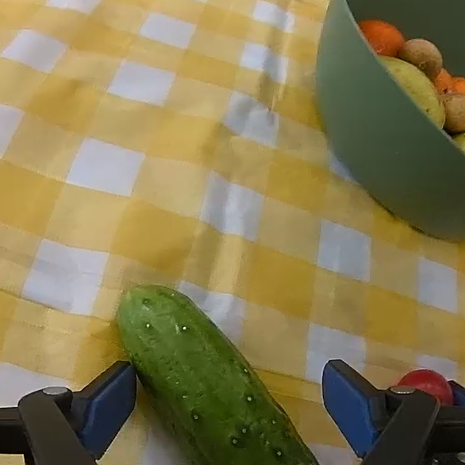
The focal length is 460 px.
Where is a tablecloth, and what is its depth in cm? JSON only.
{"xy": [12, 95], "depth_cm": 19.6}
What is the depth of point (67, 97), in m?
0.206
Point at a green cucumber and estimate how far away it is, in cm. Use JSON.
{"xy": [221, 396], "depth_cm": 13.9}
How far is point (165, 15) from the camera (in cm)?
25.4
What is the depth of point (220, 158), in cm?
22.0
